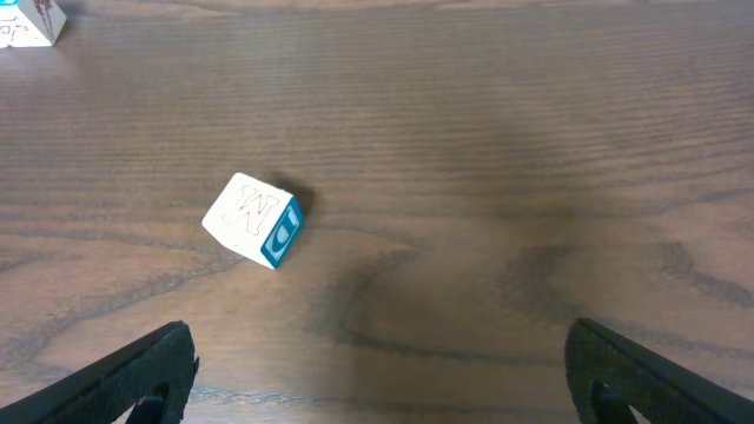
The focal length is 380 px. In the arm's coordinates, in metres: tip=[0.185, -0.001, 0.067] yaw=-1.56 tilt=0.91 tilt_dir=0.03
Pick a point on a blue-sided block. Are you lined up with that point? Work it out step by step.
Blue-sided block: pixel (253, 220)
Going straight down, the gripper lands at: (377, 374)
Offset right in the picture ≈ -0.053 m
Offset up in the picture ≈ 0.059 m
Picture right, in the arm's axes = (cos(yaw), sin(yaw)) = (cos(-1.56), sin(-1.56)) = (0.011, -1.000)
Picture up, in the arm's axes = (-sin(yaw), cos(yaw)) = (1.000, 0.011)
Move = offset right × picture right + offset up × picture up = -0.053 × (0.011, -1.000) + 0.059 × (1.000, 0.011) = (0.058, 0.054) m
Target = tip + move = (0.185, -0.001) + (0.058, 0.054) = (0.243, 0.053) m
Distance to move = √(0.058² + 0.054²) = 0.079 m
Lined up (within 0.02 m)? 0.079 ≥ 0.02, so no
